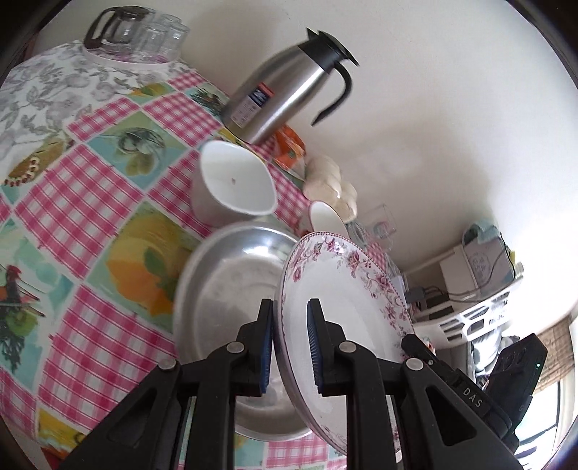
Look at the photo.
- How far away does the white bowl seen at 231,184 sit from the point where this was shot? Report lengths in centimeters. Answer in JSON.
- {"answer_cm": 31.9}
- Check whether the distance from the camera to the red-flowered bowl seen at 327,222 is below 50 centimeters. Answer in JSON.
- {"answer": true}
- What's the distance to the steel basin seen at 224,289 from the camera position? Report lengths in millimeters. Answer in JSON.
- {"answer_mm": 217}
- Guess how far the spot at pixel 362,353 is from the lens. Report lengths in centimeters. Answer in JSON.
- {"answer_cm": 7.5}
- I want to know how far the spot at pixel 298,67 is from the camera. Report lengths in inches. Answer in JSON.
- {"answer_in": 11.5}
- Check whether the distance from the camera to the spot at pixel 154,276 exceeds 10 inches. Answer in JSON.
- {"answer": false}
